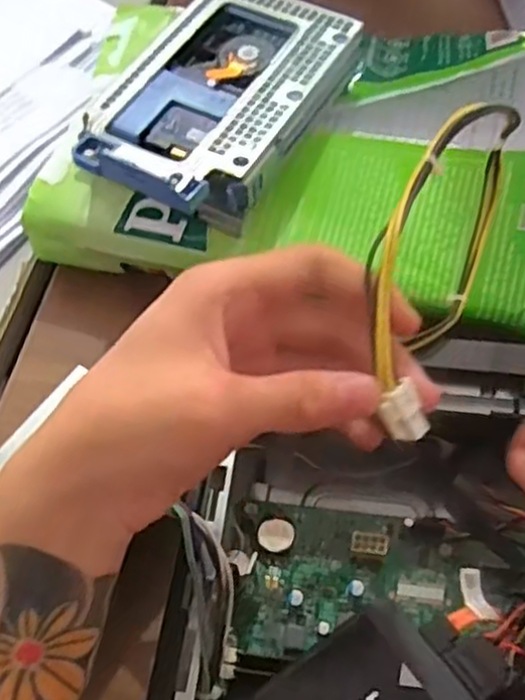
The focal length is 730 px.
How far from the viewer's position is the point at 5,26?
66.4cm

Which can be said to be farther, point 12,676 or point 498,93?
point 498,93

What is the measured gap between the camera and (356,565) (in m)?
0.385

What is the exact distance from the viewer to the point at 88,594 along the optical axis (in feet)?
0.841

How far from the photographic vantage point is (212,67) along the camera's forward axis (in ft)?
1.556

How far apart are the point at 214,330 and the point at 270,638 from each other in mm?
196

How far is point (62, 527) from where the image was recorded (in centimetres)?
24.3

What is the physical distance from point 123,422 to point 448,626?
0.167 m

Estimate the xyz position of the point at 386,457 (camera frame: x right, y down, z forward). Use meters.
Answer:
(0.070, 0.061, 0.405)

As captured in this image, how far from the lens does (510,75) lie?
1.629 feet

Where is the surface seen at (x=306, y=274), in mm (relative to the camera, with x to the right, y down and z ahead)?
(16, -27, 263)

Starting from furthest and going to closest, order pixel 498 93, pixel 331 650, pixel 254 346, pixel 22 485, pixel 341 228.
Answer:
pixel 498 93, pixel 341 228, pixel 331 650, pixel 254 346, pixel 22 485

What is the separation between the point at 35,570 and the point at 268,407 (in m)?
0.098

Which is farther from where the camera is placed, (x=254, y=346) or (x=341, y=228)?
(x=341, y=228)

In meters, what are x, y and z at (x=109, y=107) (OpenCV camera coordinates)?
(-0.092, -0.146, 0.450)

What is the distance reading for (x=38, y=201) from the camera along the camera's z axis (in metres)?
0.472

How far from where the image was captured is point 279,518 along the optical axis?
1.302 ft

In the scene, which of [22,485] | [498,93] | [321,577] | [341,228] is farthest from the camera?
[498,93]

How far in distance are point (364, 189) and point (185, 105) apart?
12.1 centimetres

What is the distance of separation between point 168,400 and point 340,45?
0.332 m

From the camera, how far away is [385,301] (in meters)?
0.255

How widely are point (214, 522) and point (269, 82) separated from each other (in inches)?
10.91

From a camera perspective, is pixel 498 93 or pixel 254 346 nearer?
pixel 254 346
